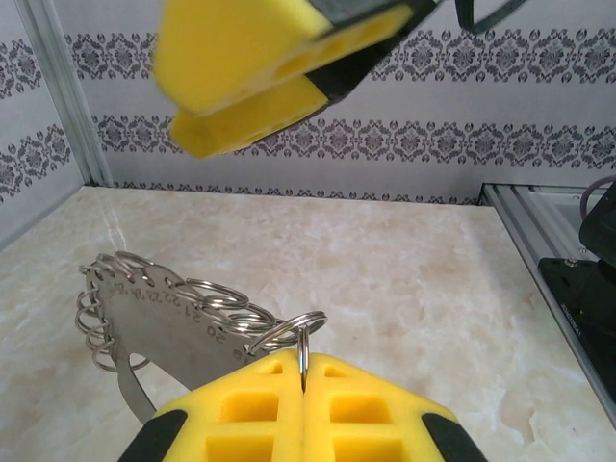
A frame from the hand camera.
Q1. What's the z-distance of the spot at <390, 63> from the camera? Tell me briefly.
A1. 568 mm or so.

Q2. From the camera, how far is the spot at <406, 79>? Answer in a sentence.
A2. I'd estimate 577 mm.

Q3. How far do you reckon the spot at <478, 44> is from the spot at <30, 18>? Tell me briefly.
A3. Straight line: 683 mm.

Q4. how far apart the spot at <406, 79> and the spot at <390, 63>
Tell me briefly.
A4. Somewhere around 35 mm.

Q5. how far the spot at <185, 117> from the spot at <395, 110>
Answer in a sentence.
A5. The distance is about 529 mm.

Q6. Give me the depth of the spot at <185, 117>. Tell me briefly.
A6. Close to 138 mm.

